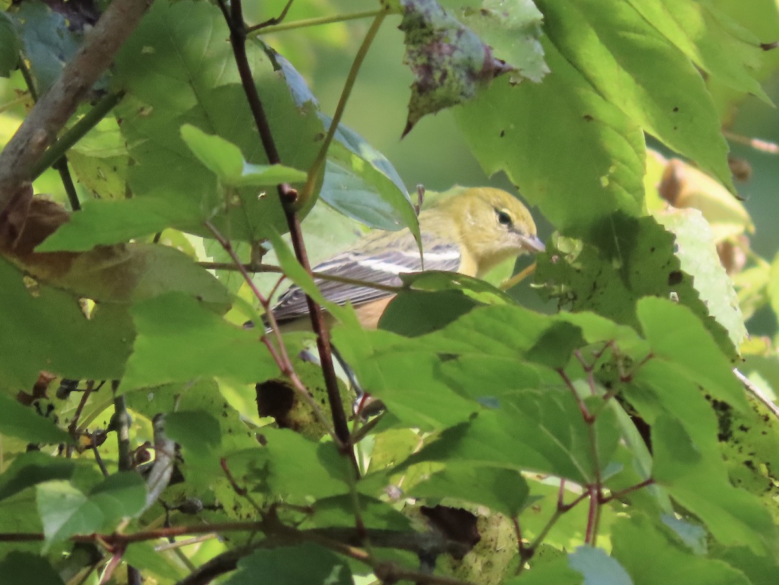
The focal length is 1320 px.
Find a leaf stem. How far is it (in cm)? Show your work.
Pixel: (342, 103)
Edges: (303, 199), (382, 9)
Size in pixels = √((382 - 303)² + (199 - 9)²) = 206 px
Physical size ≈ 7.6 cm
Depth = focal length × physical size / size in pixels = 1320 × 7.6 / 206 = 48.7 cm
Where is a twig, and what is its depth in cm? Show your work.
Pixel: (274, 327)
Edges: (209, 221), (339, 446)
Size in pixels = √((339 - 209)² + (446 - 221)²) = 260 px
Physical size ≈ 8.9 cm
Depth = focal length × physical size / size in pixels = 1320 × 8.9 / 260 = 45.2 cm
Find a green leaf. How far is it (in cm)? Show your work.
Pixel: (526, 430)
Edges: (404, 461), (588, 435)
Size in pixels = √((588 - 404)² + (461 - 435)²) = 186 px
Physical size ≈ 6.3 cm
Depth = focal length × physical size / size in pixels = 1320 × 6.3 / 186 = 44.7 cm
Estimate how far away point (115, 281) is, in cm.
50.7
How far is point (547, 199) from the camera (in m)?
0.562
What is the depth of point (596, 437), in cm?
45.0
